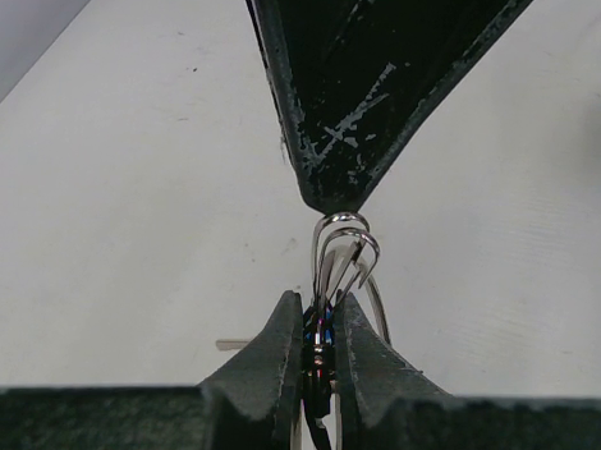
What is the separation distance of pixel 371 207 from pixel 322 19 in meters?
0.310

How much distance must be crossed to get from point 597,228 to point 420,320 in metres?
0.138

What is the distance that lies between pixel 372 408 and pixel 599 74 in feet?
1.433

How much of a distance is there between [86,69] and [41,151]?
130 millimetres

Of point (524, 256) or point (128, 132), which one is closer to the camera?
point (524, 256)

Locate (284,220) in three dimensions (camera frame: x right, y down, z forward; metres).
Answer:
(-0.013, -0.003, 0.415)

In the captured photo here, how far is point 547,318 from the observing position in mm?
310

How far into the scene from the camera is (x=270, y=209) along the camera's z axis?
16.74 inches

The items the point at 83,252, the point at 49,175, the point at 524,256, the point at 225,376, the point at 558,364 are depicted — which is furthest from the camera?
the point at 49,175

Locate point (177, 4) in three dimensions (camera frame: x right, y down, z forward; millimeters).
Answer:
(-156, -280, 651)

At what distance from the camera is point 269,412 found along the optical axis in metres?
0.065

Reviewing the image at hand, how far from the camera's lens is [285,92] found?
3.86 inches

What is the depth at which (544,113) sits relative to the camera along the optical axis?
397mm

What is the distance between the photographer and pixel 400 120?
4.04 inches

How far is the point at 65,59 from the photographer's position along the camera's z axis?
2.152 ft

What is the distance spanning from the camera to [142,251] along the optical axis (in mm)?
442

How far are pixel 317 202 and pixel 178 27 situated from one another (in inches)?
22.87

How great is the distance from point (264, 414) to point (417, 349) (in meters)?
0.281

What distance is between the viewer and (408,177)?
40.2 centimetres

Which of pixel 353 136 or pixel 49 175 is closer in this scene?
pixel 353 136

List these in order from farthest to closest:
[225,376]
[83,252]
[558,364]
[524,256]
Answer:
[83,252] → [524,256] → [558,364] → [225,376]

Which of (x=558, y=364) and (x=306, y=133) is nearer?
(x=306, y=133)

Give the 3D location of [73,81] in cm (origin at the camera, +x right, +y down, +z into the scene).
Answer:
(-27.4, -17.4, 62.2)
